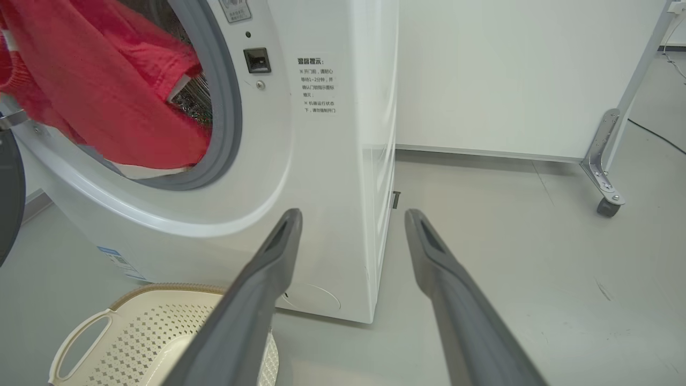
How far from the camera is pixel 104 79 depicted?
0.227 m

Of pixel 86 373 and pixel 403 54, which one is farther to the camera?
pixel 403 54

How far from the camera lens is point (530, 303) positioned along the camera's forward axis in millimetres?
487

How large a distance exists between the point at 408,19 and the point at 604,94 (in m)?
0.513

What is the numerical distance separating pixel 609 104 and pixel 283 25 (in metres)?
0.832

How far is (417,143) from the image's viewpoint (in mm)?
824

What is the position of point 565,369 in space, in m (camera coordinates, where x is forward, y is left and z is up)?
(0.398, -0.363, -0.281)

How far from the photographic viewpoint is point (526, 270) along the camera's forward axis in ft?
1.773

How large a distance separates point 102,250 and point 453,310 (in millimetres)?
677

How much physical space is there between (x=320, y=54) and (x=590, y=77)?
74.5 centimetres

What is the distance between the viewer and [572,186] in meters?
0.728

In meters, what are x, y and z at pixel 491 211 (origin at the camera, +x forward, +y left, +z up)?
(0.680, -0.397, -0.047)

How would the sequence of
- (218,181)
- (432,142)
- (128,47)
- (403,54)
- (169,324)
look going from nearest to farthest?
(128,47), (218,181), (169,324), (403,54), (432,142)

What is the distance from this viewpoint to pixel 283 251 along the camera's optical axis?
82mm

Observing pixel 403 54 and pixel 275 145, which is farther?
pixel 403 54

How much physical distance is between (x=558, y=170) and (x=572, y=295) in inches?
18.31

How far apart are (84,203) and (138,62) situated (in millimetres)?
320

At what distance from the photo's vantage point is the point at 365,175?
0.870ft

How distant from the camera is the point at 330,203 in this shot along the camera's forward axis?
28.8 cm

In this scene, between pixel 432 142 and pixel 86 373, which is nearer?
pixel 86 373

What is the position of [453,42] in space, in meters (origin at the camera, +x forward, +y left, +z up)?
(0.620, -0.276, 0.365)

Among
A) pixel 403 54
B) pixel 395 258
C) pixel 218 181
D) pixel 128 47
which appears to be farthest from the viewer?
pixel 403 54

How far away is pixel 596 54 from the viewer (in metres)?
0.555
